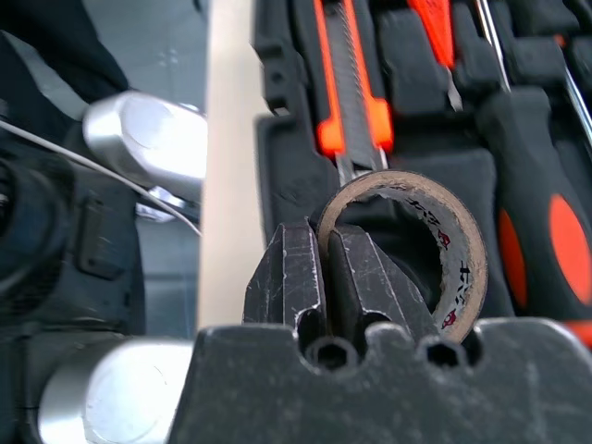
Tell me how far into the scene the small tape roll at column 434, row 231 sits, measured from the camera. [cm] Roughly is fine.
11 cm.

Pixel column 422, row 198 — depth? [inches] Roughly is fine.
4 in.

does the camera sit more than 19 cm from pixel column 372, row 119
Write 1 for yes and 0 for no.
0

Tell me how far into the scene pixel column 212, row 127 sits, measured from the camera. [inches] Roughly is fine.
7 in.

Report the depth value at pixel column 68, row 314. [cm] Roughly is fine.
27 cm.

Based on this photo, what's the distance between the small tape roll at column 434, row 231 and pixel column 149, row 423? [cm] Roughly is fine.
25 cm.

